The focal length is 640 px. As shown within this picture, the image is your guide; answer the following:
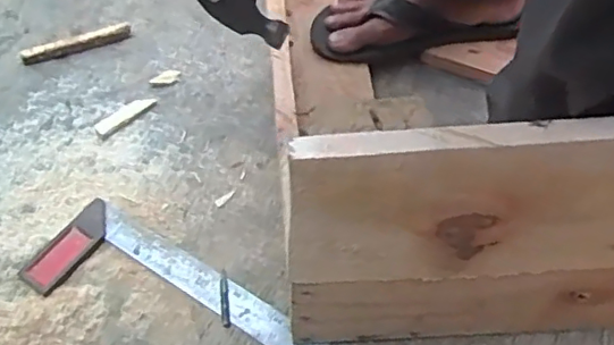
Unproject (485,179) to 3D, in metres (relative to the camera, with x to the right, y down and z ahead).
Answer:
(0.113, 0.005, 0.421)

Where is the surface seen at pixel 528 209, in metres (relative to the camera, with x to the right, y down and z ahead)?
(0.149, 0.025, 0.445)

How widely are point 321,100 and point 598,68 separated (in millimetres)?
401

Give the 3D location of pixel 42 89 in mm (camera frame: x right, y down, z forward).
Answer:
(-336, -106, 796)

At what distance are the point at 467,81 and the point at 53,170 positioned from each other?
510 mm

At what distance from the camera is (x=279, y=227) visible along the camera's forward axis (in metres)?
0.674

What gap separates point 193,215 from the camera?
0.687m

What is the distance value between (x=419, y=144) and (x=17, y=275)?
45.3 centimetres

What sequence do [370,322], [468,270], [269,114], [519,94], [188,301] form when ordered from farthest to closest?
[269,114] > [188,301] > [370,322] > [468,270] > [519,94]

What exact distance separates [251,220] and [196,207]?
0.063 m

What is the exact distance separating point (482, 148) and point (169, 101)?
0.483 m

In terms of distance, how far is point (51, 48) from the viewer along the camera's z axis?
2.723 ft

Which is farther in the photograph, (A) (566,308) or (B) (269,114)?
(B) (269,114)

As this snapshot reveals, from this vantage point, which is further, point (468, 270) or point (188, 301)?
point (188, 301)

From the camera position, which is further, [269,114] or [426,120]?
[269,114]

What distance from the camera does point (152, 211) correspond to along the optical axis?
0.689m

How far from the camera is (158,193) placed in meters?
0.704

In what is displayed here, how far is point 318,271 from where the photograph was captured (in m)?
0.490

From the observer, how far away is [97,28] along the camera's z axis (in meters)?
0.862

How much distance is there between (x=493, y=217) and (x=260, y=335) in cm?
26.2

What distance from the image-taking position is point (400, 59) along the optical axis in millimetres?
796

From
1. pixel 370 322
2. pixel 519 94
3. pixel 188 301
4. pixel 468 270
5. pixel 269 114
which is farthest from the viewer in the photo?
pixel 269 114

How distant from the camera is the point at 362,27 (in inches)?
30.68
